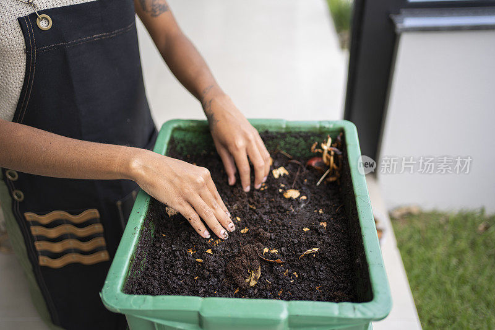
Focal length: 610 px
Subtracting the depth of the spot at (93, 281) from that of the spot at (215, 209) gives -0.28 m.
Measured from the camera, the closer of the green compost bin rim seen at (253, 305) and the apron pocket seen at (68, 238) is the green compost bin rim.
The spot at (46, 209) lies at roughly 1.15 m from the camera.
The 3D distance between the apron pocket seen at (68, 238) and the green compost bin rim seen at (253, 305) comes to 0.53 m.
